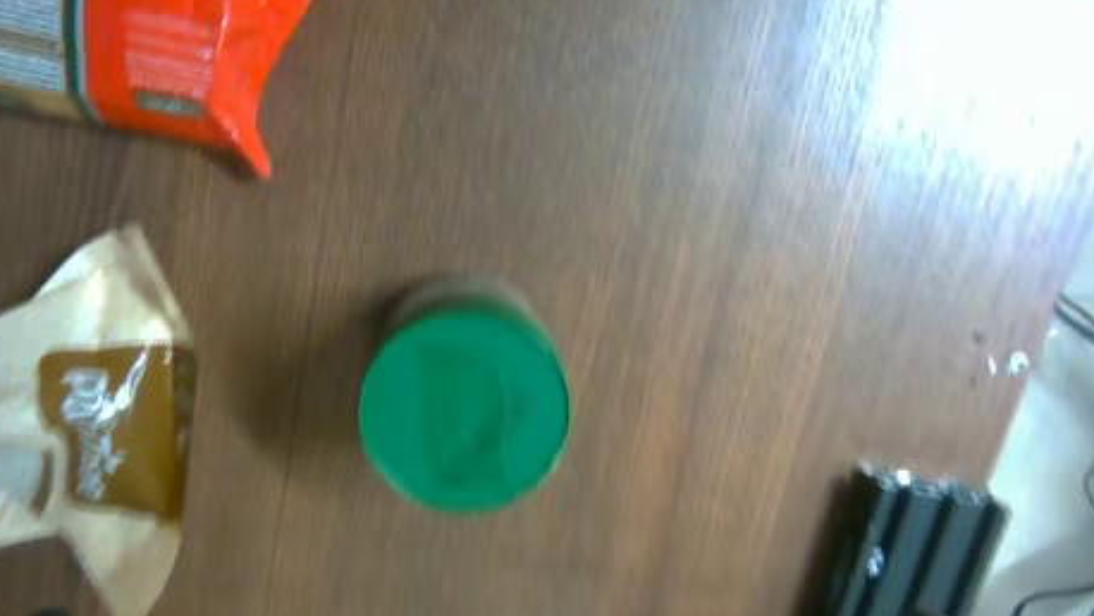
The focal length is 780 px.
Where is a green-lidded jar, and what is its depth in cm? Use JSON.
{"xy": [462, 404], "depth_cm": 24.1}
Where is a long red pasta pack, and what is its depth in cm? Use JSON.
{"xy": [94, 34], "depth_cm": 25.6}
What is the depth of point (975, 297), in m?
0.323
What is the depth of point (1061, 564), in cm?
136.5
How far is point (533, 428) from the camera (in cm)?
24.3
